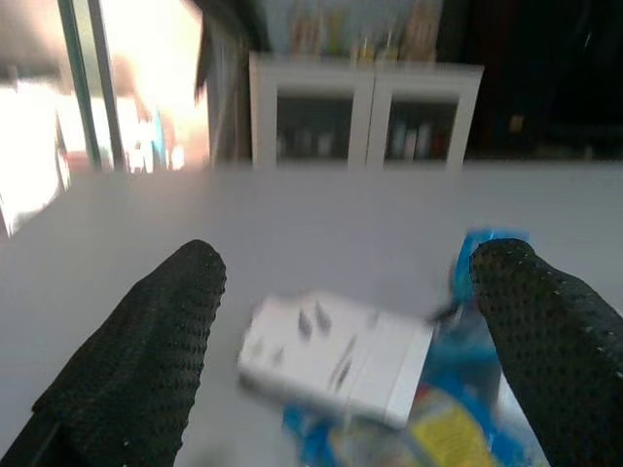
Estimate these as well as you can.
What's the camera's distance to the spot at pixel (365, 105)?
Approx. 125.2 cm
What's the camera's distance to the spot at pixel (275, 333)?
Approx. 27.6 cm
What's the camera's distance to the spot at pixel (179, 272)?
Approx. 8.1 cm
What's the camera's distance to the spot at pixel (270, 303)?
Approx. 31.1 cm
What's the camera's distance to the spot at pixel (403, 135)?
Approx. 133.6 cm
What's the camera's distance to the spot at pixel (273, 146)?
Approx. 124.9 cm
